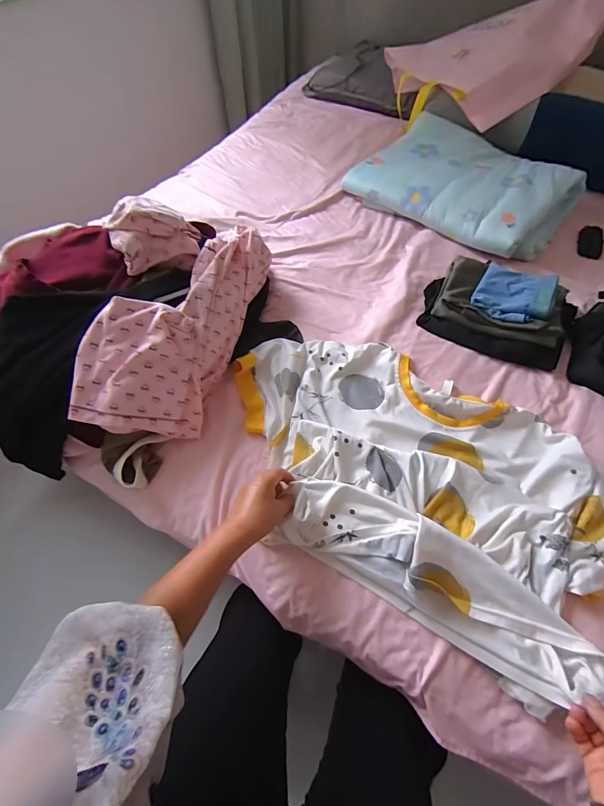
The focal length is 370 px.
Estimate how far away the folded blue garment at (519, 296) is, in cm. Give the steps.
Endpoints: (475, 288), (555, 304)
Real span: about 16.2 cm
Span in pixels = sqrt((555 - 475)^2 + (304 - 288)^2) = 82 px
Depth = focal length * real span / span in pixels = 370 * 16.2 / 82 = 73.1 cm
